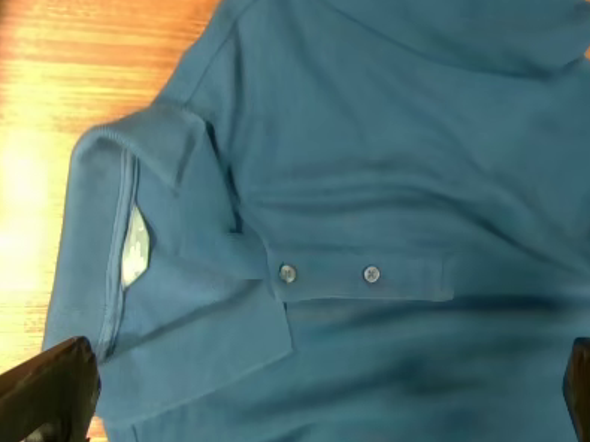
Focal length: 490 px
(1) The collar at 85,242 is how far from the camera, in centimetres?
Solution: About 29.3 centimetres.
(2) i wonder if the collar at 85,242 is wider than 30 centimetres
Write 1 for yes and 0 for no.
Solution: 0
